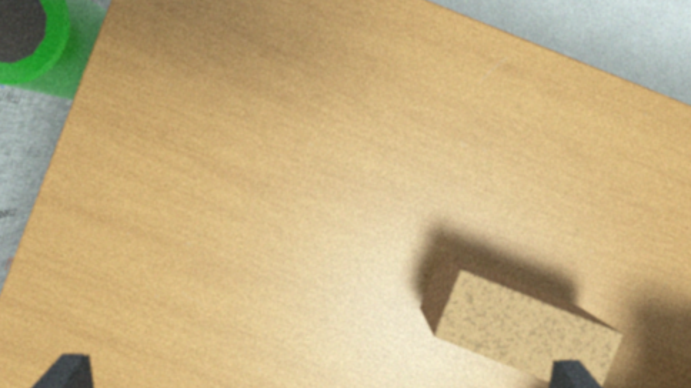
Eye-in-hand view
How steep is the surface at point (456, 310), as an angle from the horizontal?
0 degrees
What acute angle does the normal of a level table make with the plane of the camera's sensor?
87 degrees
